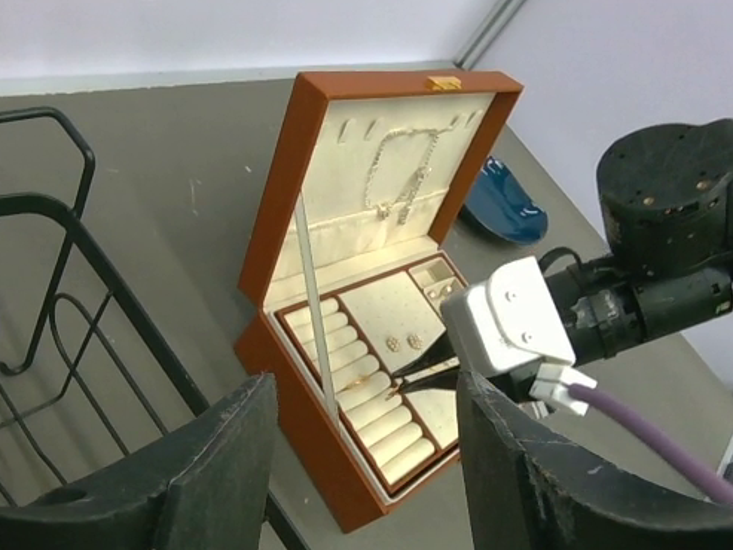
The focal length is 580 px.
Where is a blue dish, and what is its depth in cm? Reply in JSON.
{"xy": [498, 208], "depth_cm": 78.1}
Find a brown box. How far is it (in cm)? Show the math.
Location: (384, 149)
Edges: (325, 500), (400, 71)
Size in the image = sqrt((400 - 325)**2 + (500 - 71)**2) = 436 px
Real size ~ 31.0 cm
Depth = focal length * real size / size in the image = 580 * 31.0 / 436 = 41.2 cm
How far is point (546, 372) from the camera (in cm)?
24.7
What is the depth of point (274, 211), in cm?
38.4
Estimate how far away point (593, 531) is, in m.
0.059
